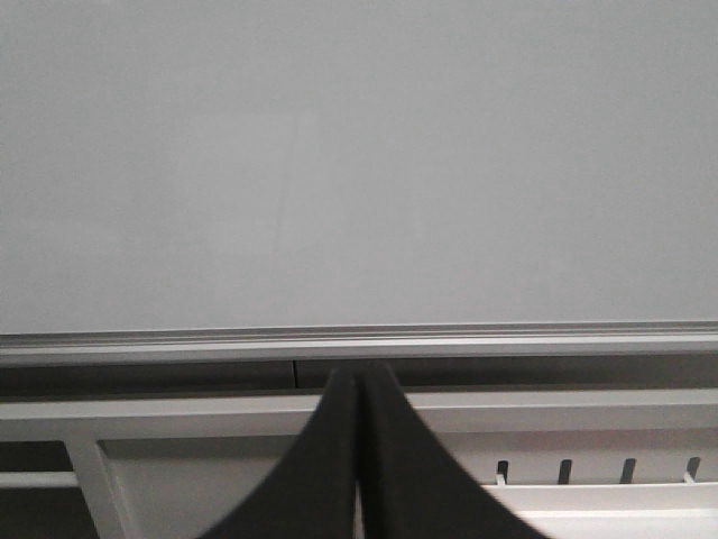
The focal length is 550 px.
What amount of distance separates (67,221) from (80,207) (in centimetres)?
1.1

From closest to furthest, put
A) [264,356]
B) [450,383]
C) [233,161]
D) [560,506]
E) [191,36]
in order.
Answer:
[191,36], [233,161], [264,356], [450,383], [560,506]

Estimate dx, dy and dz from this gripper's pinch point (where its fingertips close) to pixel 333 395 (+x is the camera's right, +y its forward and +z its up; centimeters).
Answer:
(-0.6, -2.0, 0.8)

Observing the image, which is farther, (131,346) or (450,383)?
(450,383)

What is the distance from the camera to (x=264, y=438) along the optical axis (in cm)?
35.2

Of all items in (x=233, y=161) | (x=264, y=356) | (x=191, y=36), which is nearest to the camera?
(x=191, y=36)

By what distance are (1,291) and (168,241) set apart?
98mm

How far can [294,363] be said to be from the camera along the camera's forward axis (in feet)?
1.049

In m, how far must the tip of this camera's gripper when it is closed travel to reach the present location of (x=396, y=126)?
0.178

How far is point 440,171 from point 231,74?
11.0 centimetres

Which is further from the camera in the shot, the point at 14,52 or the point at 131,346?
the point at 131,346

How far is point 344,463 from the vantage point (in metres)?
0.077

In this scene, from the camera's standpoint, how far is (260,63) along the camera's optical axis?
25.3cm

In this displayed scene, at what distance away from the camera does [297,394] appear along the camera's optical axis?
0.338 m

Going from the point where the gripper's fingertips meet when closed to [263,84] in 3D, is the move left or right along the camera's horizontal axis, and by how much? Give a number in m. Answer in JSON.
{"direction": "left", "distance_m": 0.047}

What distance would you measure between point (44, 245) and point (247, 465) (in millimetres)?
185

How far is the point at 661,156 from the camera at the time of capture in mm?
278

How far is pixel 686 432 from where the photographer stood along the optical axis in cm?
34.5

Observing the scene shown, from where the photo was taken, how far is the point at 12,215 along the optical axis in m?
0.282

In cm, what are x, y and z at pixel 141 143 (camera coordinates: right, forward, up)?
(-10.7, 26.8, 5.5)

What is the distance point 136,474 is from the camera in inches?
14.45

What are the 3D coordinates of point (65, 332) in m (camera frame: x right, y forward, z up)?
(-0.168, 0.312, -0.042)

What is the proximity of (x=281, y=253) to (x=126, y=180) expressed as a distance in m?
0.084

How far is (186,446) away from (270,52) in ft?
0.818

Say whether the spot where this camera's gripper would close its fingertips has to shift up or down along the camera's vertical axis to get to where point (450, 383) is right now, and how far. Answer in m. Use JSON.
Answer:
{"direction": "down", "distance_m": 0.045}

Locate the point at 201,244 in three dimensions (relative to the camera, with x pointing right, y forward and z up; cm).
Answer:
(-8.5, 29.0, 0.7)

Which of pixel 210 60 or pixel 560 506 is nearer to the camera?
pixel 210 60
